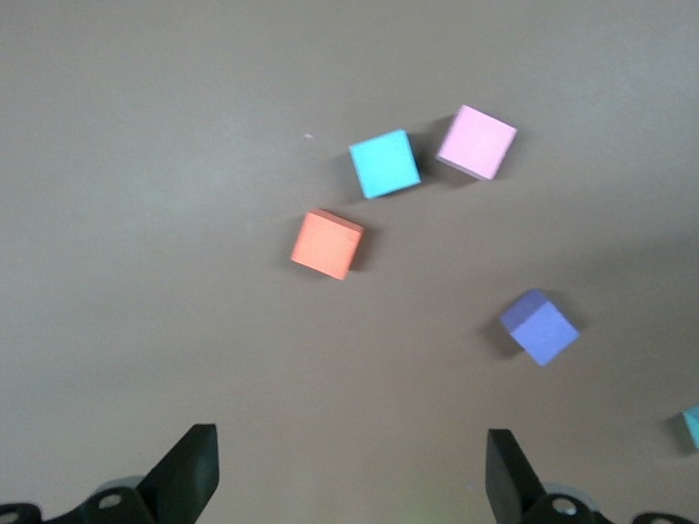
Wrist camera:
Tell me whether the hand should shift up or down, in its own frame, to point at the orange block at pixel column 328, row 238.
up
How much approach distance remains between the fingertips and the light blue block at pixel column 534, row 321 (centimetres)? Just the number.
37.0
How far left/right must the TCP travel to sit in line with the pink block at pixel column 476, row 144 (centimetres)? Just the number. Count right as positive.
11.2
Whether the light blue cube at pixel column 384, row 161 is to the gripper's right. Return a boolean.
True
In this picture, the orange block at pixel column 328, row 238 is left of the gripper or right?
left
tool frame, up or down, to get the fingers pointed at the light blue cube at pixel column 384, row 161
up
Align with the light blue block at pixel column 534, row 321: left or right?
right
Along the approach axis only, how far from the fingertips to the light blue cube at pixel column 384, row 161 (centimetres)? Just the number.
35.2
